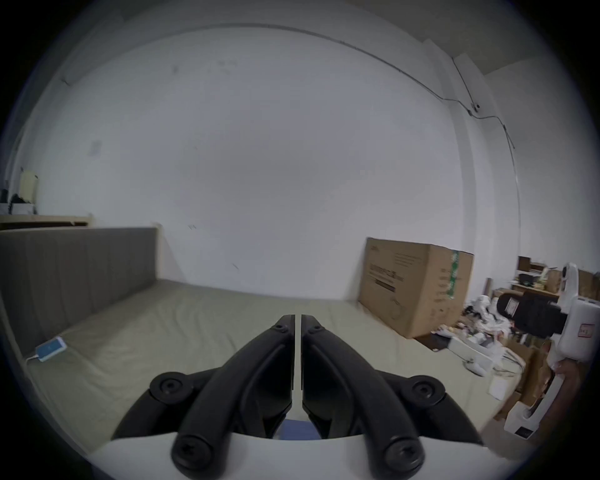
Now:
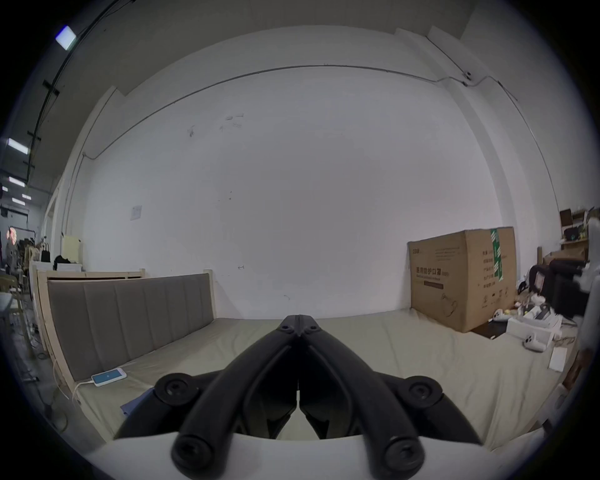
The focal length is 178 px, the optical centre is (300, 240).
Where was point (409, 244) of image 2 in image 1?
[368, 239]
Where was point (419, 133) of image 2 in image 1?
[409, 139]
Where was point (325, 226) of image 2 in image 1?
[290, 201]
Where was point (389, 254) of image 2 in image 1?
[346, 244]
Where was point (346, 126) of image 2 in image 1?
[340, 108]
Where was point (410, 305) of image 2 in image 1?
[357, 299]
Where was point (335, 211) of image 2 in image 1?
[303, 188]
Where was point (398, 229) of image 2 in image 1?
[361, 223]
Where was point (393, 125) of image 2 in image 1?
[387, 123]
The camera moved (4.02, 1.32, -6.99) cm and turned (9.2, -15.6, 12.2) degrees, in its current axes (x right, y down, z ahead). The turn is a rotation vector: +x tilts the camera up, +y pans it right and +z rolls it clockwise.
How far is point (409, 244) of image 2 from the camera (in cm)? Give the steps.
Match in image 1: (368, 239)
Lens distortion: too large to triangulate
Depth by eye ~ 117.3 cm
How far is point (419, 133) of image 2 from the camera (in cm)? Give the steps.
Match in image 1: (409, 139)
Lens distortion: too large to triangulate
Depth by eye ~ 126.6 cm
